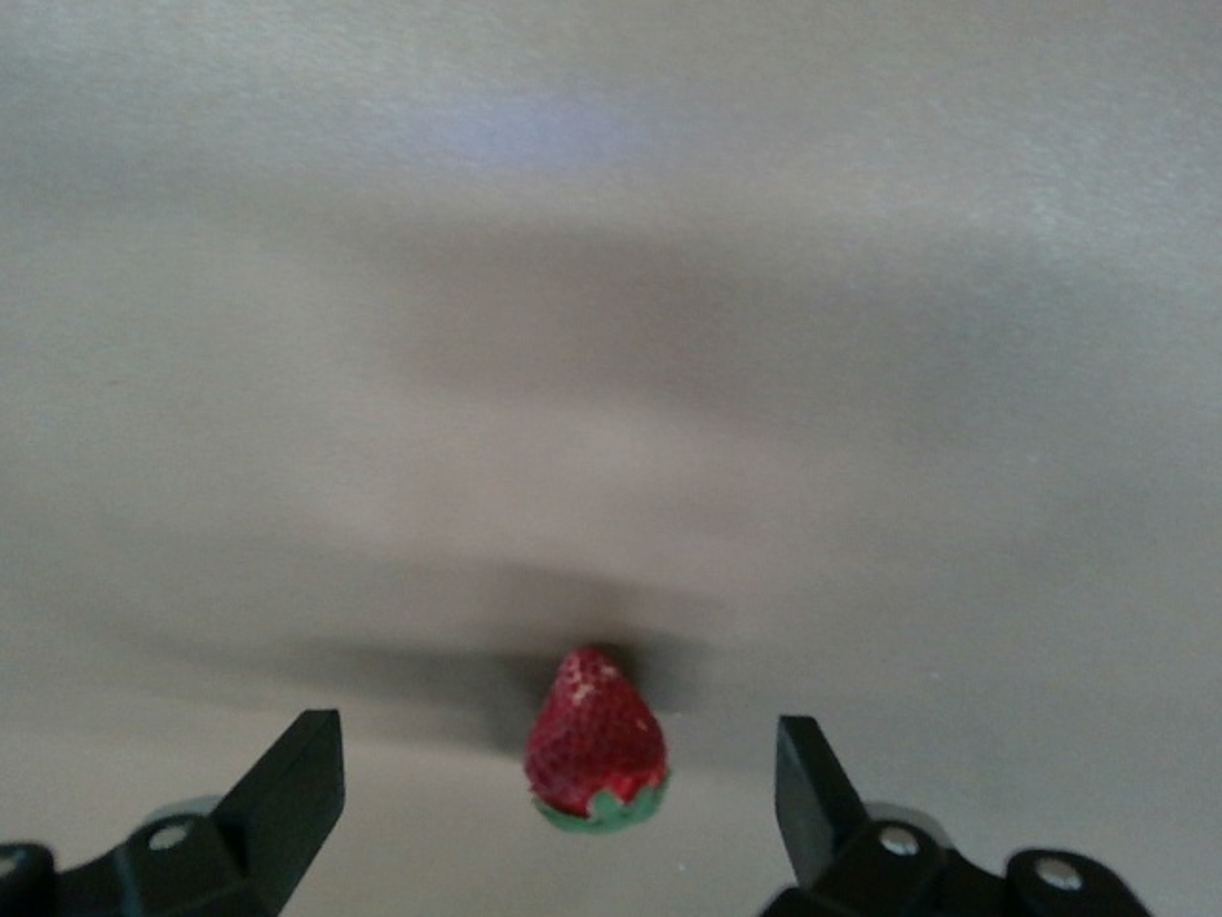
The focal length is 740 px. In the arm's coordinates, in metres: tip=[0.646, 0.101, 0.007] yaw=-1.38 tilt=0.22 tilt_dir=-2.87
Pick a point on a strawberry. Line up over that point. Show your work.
Strawberry: pixel (596, 746)
Where the gripper would land: (567, 730)
Offset right in the picture ≈ 0.006 m
Offset up in the picture ≈ 0.007 m (measured parallel to the ground, though from here the point appears below the landing spot)
Picture right, in the arm's axes = (cos(yaw), sin(yaw)) = (cos(-1.38), sin(-1.38)) = (0.190, -0.982)
Picture up, in the arm's axes = (-sin(yaw), cos(yaw)) = (0.982, 0.190)
Move = offset right · picture right + offset up · picture up = 0.006 · (0.190, -0.982) + 0.007 · (0.982, 0.190) = (0.008, -0.005) m
New position = tip + move = (0.646, 0.101) + (0.008, -0.005) = (0.654, 0.096) m
Distance to move = √(0.008² + (-0.005)²) = 0.009 m
Lined up before the move (within 0.02 m)? 0.009 < 0.02, so yes
